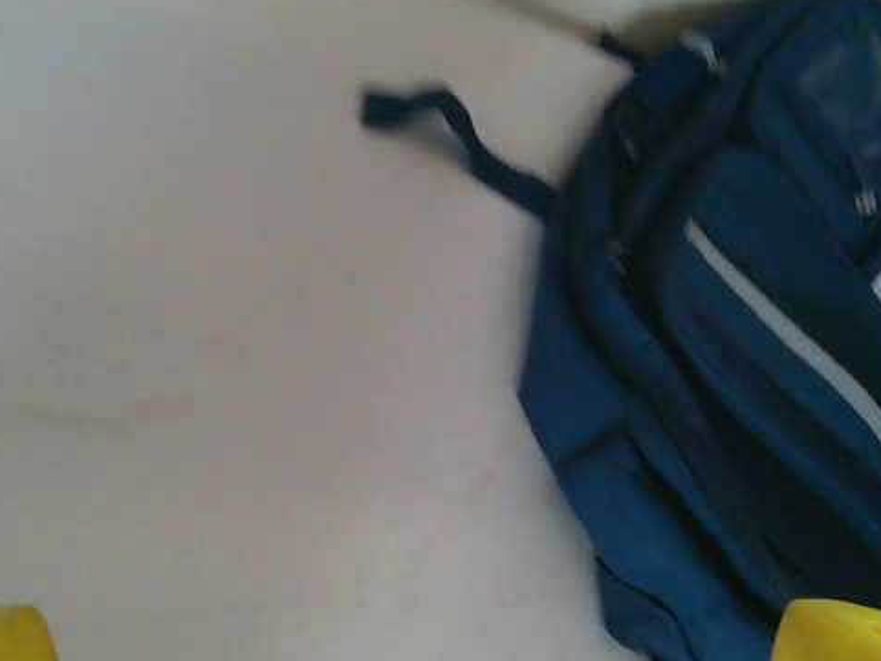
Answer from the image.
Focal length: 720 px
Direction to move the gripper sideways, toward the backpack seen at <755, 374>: right.
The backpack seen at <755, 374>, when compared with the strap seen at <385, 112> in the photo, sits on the right.
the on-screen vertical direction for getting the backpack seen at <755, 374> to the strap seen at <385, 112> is up
